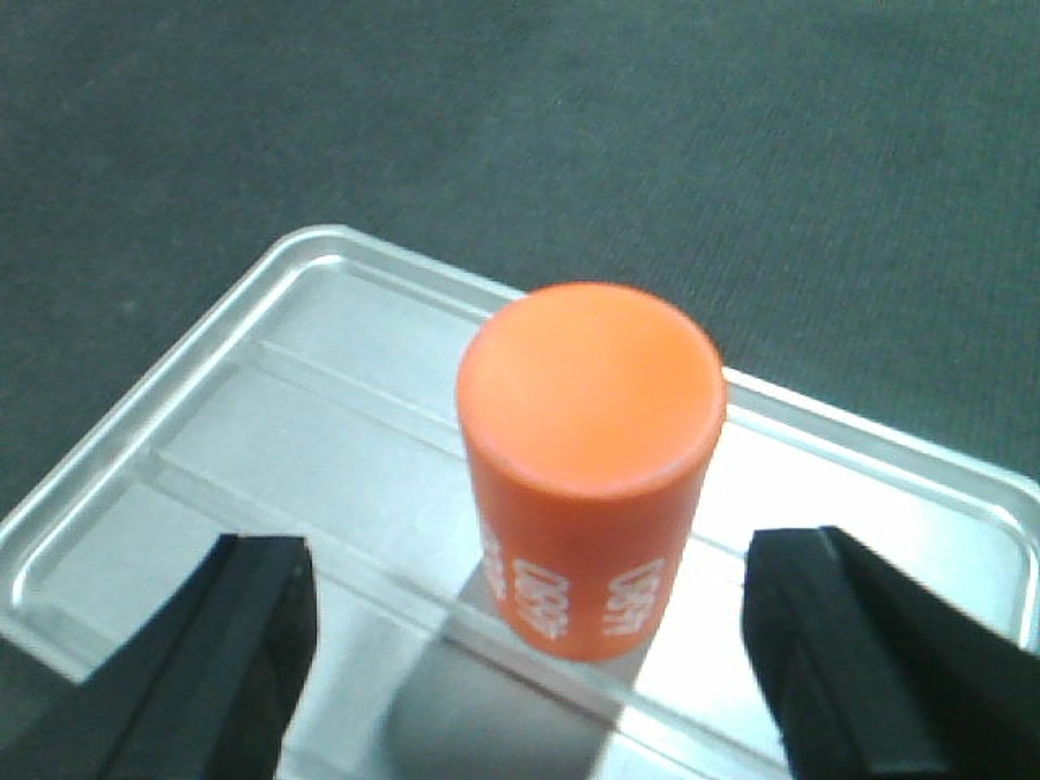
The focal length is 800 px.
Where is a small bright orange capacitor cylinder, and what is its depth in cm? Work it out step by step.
Pixel: (590, 390)
Edges: (464, 431), (697, 503)
Apparent span = sqrt((697 - 464)^2 + (503 - 431)^2) = 244 px
Actual span ≈ 4.4 cm
Distance from the camera = focal length * actual span / apparent span = 800 * 4.4 / 244 = 14.4 cm
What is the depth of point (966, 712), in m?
0.072
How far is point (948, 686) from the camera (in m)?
0.075
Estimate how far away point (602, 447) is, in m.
0.132
